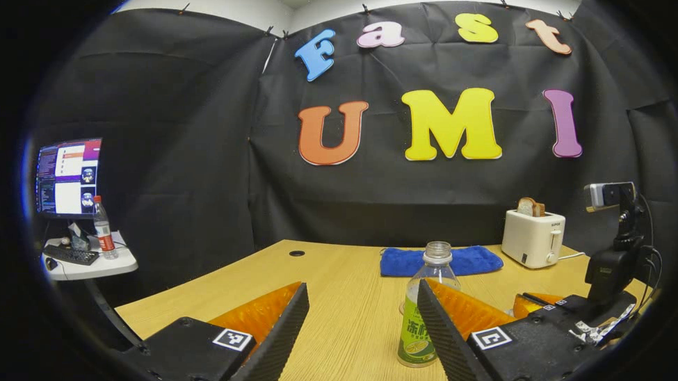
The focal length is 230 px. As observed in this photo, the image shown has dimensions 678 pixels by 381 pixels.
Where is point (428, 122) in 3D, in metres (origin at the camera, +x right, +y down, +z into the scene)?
(0.289, -0.258, 0.655)

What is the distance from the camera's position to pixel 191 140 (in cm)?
69.6

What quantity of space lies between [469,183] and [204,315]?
0.772m

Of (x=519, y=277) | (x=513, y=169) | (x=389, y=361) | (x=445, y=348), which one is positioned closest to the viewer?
(x=445, y=348)

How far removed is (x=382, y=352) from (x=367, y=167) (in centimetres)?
61.8

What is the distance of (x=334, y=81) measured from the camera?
833mm

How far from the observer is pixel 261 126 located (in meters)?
0.929

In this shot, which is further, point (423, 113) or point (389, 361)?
point (423, 113)

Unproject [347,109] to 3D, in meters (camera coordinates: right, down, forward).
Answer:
(0.026, -0.346, 0.787)

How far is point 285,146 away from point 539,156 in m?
0.951

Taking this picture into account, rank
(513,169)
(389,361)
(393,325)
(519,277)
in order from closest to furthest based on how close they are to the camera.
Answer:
(389,361), (393,325), (519,277), (513,169)

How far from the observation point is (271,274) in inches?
19.55

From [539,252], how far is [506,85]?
0.635 metres

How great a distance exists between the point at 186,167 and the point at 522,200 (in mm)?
1113

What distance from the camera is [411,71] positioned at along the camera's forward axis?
0.682 m

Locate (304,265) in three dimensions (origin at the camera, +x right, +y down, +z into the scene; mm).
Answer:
(-97, 228, 560)

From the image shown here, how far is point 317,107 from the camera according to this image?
84.4cm

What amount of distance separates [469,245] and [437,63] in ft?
2.446

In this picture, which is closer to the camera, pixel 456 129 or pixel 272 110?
pixel 456 129

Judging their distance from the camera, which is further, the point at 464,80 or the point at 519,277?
the point at 464,80

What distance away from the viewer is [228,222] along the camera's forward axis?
0.809 meters

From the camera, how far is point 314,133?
2.735 feet

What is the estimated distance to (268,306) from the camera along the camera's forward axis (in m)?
0.106
